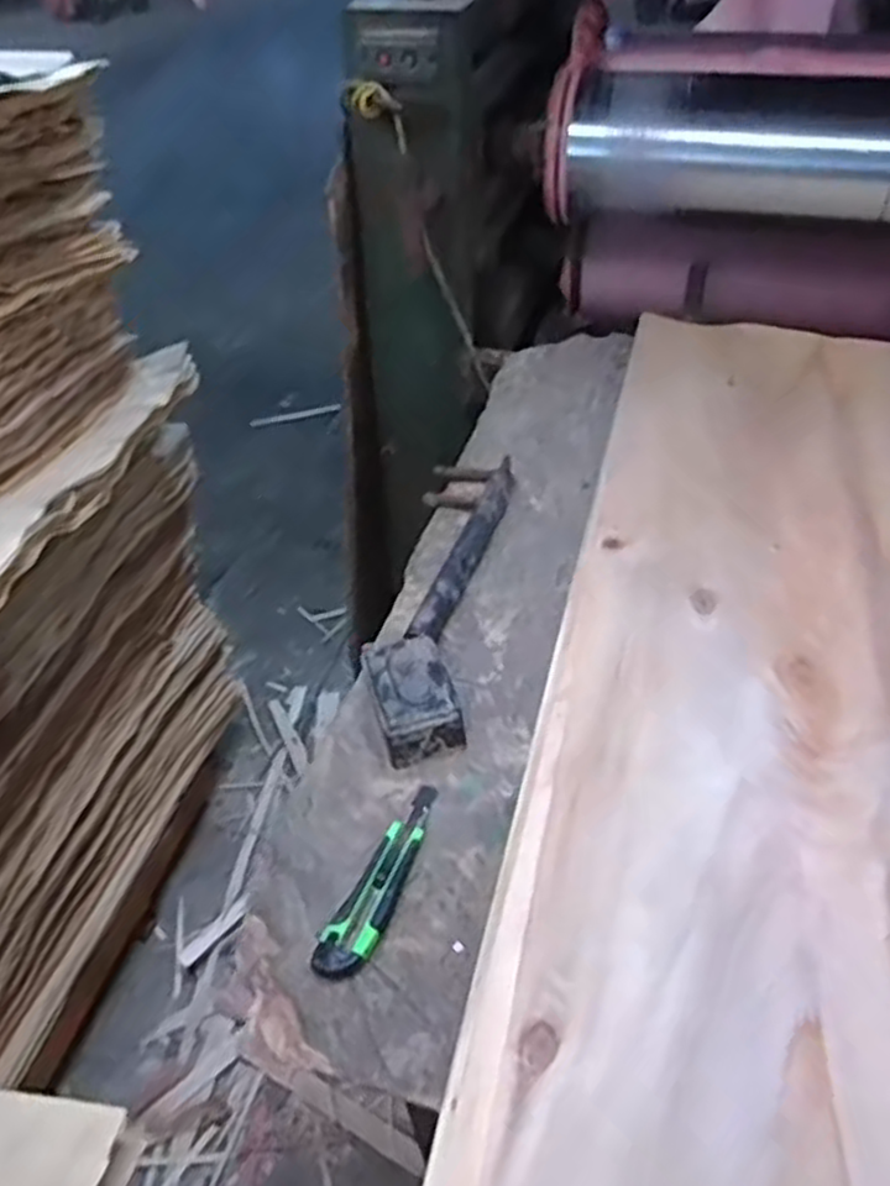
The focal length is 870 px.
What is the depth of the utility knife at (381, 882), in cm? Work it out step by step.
Edge pixels: (436, 790), (316, 975)
Physical size across the view ≈ 18.4 cm
Size in pixels = √((436 - 316)² + (975 - 790)²) = 221 px
Depth = focal length × physical size / size in pixels = 870 × 18.4 / 221 = 72.4 cm
